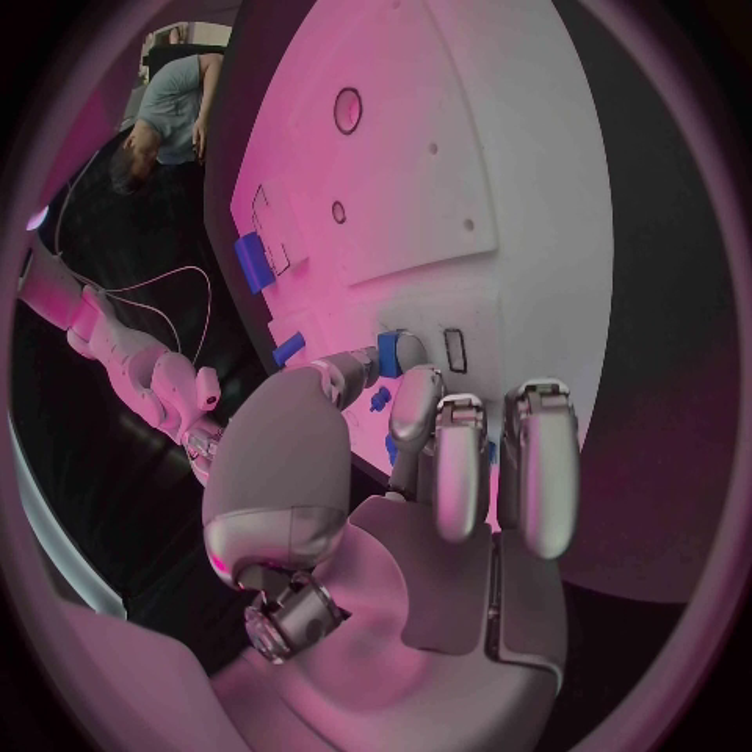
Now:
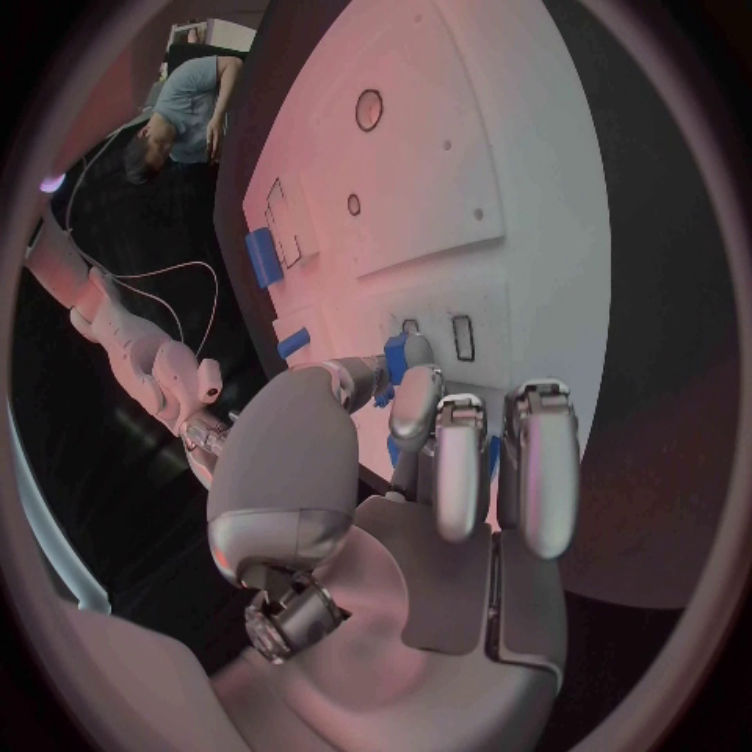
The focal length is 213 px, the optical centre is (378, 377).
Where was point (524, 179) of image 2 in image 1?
[518, 185]
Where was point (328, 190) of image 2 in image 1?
[312, 196]
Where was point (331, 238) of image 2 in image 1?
[319, 245]
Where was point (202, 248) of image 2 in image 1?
[196, 248]
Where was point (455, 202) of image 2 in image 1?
[443, 212]
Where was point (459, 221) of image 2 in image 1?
[449, 232]
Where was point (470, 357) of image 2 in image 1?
[463, 369]
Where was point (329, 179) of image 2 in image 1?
[313, 185]
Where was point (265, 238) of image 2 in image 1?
[254, 243]
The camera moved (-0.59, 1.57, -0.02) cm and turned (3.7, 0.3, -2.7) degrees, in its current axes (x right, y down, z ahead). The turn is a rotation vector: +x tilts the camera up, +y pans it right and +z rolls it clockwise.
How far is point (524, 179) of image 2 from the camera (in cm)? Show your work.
In image 1: (518, 185)
Lens distortion: too large to triangulate
Depth by eye ≈ 6.7 cm
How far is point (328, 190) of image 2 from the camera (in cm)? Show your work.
In image 1: (312, 196)
Lens distortion: too large to triangulate
Depth by eye ≈ 14.1 cm
